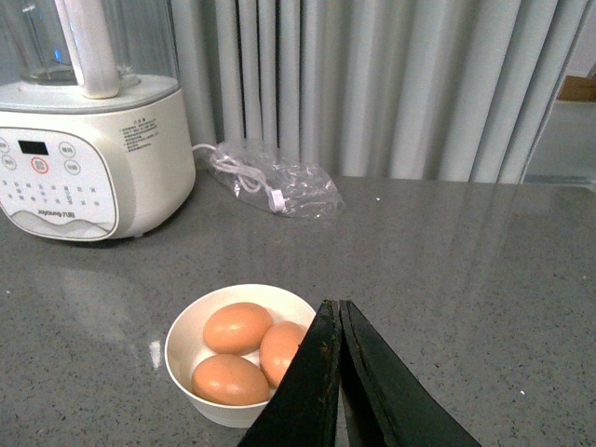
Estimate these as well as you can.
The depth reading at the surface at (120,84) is 40cm.
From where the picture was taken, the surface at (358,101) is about 62cm away.
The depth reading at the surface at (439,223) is 53cm.
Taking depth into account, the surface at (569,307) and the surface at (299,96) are 47cm apart.
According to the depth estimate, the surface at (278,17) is 56cm from the camera.
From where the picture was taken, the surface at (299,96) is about 62cm away.
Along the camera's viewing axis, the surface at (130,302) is 38cm out.
